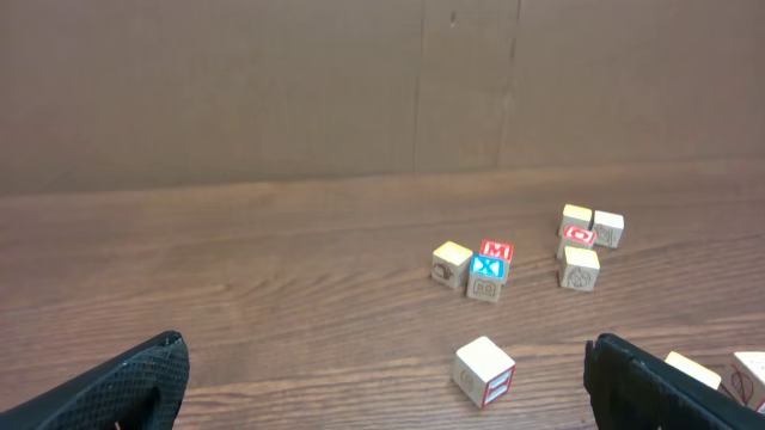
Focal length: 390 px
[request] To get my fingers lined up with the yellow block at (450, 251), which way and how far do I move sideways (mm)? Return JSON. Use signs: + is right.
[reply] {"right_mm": 66}
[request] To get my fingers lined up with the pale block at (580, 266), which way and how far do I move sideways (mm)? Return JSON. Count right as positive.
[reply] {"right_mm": 189}
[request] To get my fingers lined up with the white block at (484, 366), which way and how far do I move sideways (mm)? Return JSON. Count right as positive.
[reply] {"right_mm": 70}
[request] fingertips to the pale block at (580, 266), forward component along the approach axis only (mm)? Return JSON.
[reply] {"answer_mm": 242}
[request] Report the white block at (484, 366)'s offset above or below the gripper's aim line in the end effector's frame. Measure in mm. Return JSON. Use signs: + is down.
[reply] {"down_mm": 139}
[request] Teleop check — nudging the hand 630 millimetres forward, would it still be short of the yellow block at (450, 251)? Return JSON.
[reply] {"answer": false}
